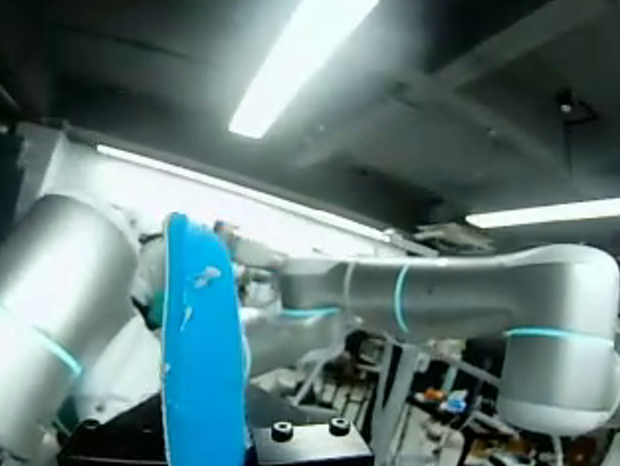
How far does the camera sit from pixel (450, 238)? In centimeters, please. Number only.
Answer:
482.7
